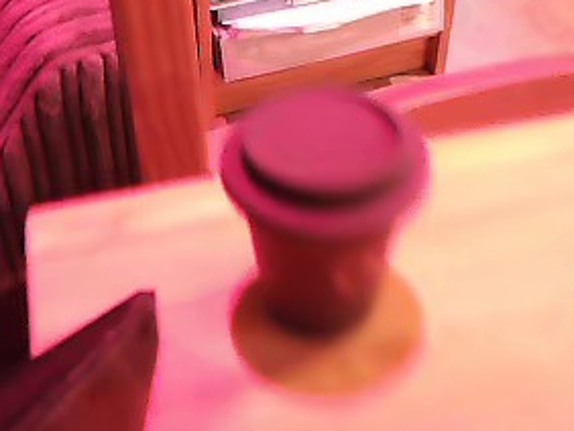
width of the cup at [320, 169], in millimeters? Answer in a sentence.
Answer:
Edge to edge, the cup at [320, 169] spans 32 millimetres.
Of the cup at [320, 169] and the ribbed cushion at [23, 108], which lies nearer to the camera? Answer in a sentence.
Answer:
In the comparison between the cup at [320, 169] and the ribbed cushion at [23, 108], the closer to the camera is the cup.
